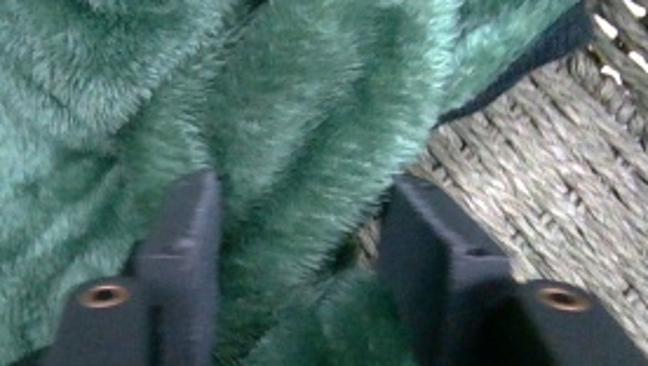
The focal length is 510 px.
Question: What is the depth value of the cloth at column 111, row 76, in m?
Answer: The camera is 0.100 meters from the cloth at column 111, row 76.

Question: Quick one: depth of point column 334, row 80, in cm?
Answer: Approximately 9.9 centimeters.

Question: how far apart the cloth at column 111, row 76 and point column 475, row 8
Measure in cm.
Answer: About 7.4 centimeters.

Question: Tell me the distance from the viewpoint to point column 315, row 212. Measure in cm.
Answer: 10.0 centimeters or so.

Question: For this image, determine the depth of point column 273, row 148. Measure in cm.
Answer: Point column 273, row 148 sits about 10.1 centimeters away.

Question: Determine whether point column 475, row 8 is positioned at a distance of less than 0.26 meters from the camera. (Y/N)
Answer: Y.

